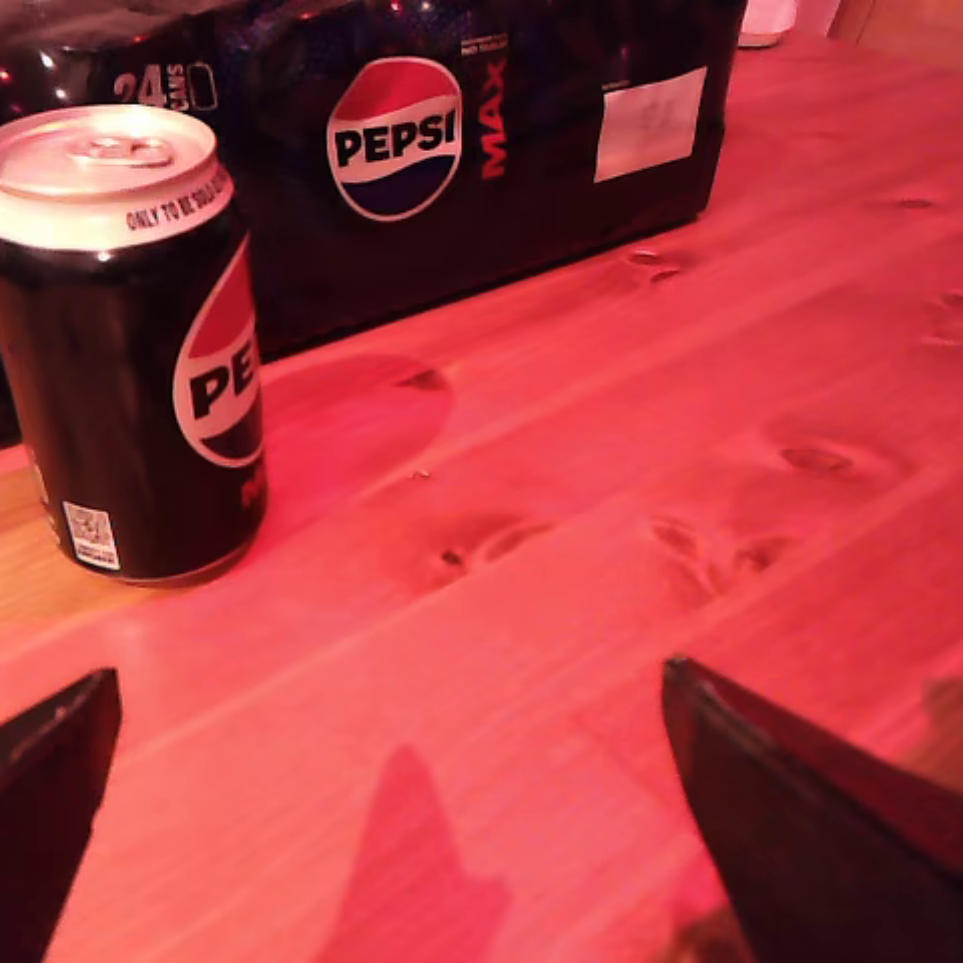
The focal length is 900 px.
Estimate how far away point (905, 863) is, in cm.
8.1
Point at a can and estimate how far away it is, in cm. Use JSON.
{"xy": [109, 241], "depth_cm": 19.1}
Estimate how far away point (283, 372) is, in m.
0.344
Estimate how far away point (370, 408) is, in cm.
32.7
